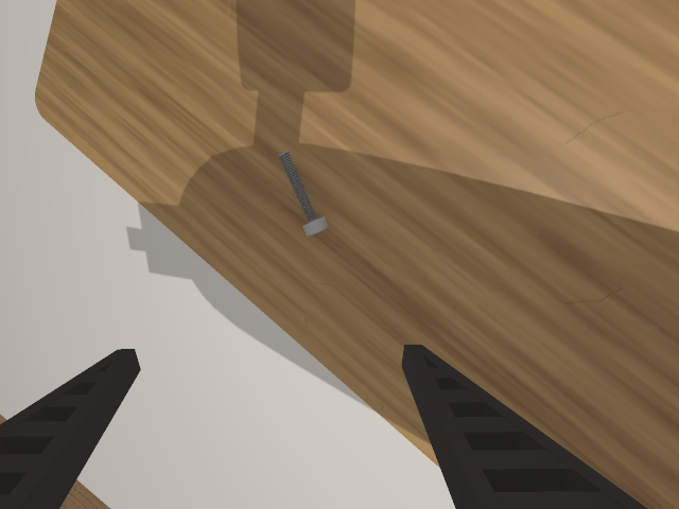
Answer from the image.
**For the fingers to point straight at the bolt seen at 302,195, how much horizontal and vertical travel is needed?**
1.0 centimeters right, 3.2 centimeters up

**what sideways move puts the gripper in line with the point at 222,11?**
2.2 centimeters left

**Q: how far are the fingertips from the point at 633,458?**
13.8 centimeters

**How far to the side of the end effector does the point at 127,32 lie?**
6.8 centimeters left

**Distance the end effector must still advance to draw even with the bolt seen at 302,195?**
5.5 centimeters

**How far should I advance the hand so its fingertips are level with the point at 127,32?**
9.9 centimeters

